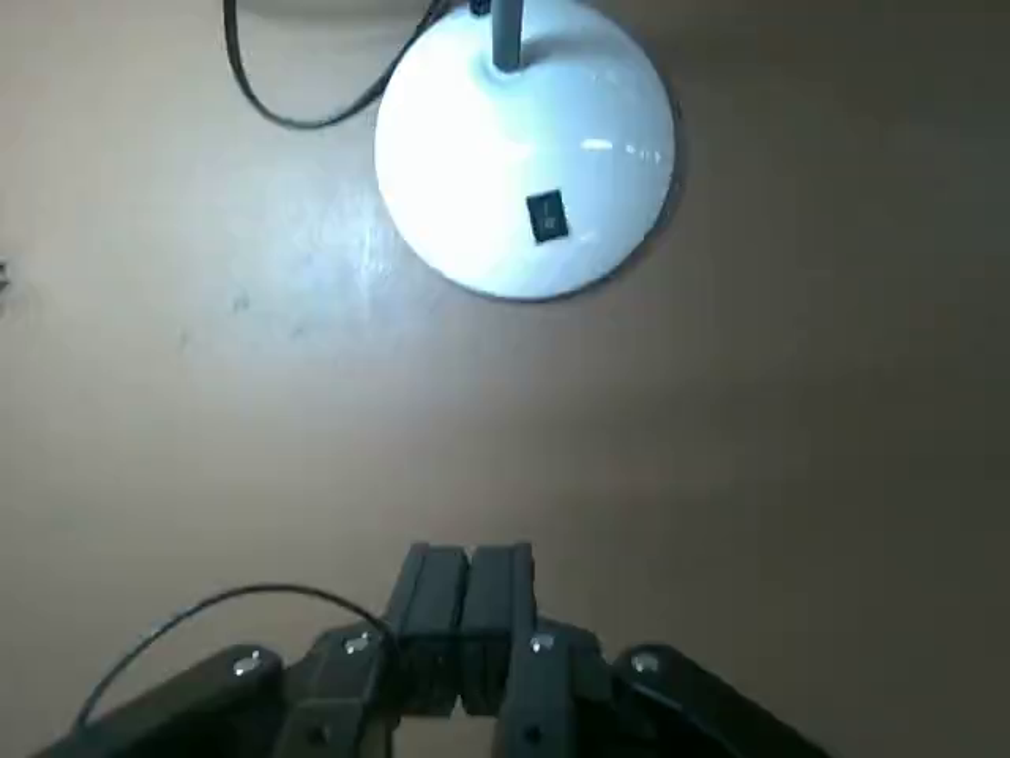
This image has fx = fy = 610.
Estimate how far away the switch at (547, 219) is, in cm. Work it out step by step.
Actual size ≈ 2.1 cm
Edges: (542, 194), (552, 238)
Apparent size = √((552 − 542)² + (238 − 194)²) = 45 px
Distance = focal length × actual size ÷ apparent size = 610 × 2.1 ÷ 45 = 28.5 cm
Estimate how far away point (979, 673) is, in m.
0.313
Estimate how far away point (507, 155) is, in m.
0.286
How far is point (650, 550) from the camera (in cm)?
30.8
